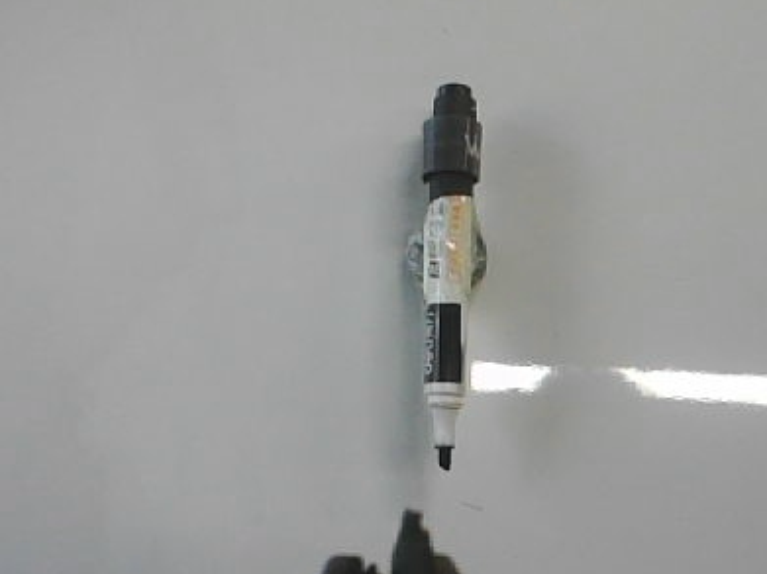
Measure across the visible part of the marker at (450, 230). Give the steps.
Actual size ~ 13.9 cm
Opposite edges: (446, 469), (453, 83)
Size in the image = sqrt((453 - 446)**2 + (469 - 83)**2) = 386 px
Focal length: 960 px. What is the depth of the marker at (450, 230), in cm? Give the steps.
Depth = focal length * actual size / size in the image = 960 * 13.9 / 386 = 34.6 cm
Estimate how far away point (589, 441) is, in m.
0.361
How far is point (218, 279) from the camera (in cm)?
36.7
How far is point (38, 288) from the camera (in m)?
0.367
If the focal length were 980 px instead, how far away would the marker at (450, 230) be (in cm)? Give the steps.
Depth = focal length * actual size / size in the image = 980 * 13.9 / 386 = 35.3 cm
